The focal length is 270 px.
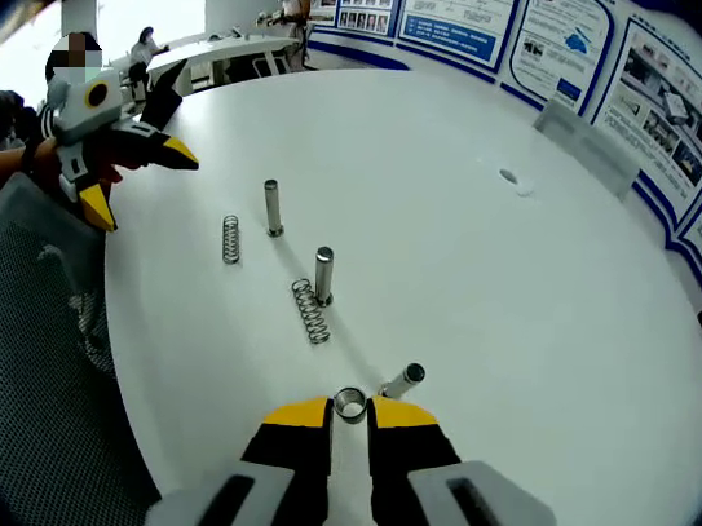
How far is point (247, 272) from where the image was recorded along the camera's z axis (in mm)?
229

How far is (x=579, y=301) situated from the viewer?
25.6cm

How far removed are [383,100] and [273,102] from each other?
257mm

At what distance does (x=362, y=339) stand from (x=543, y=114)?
3.465 feet

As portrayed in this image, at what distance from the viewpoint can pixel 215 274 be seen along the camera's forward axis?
0.733 ft

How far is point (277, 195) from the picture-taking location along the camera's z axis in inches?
8.86

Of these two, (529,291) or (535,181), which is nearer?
(529,291)

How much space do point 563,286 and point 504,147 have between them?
0.385 meters

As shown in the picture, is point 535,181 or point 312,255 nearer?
point 312,255

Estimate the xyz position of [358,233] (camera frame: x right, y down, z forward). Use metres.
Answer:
(0.008, -0.030, 0.274)

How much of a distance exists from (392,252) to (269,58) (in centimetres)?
217.2

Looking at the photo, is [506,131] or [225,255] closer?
[225,255]

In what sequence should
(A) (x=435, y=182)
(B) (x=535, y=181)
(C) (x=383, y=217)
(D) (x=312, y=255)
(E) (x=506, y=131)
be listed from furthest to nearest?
1. (E) (x=506, y=131)
2. (B) (x=535, y=181)
3. (A) (x=435, y=182)
4. (C) (x=383, y=217)
5. (D) (x=312, y=255)

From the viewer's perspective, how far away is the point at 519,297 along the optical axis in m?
0.247

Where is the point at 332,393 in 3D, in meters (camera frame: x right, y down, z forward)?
(-0.013, 0.091, 0.175)

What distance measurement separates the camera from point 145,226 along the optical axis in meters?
0.248

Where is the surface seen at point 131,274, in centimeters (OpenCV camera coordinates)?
(-22.1, 1.0, 20.8)

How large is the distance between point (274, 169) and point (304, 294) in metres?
0.195

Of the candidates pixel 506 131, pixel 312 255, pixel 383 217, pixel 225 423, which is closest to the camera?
pixel 225 423

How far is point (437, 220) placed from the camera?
30.3 cm

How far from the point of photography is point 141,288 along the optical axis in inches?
7.93

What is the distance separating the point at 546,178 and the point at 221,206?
1.990 feet

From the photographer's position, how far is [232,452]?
137mm
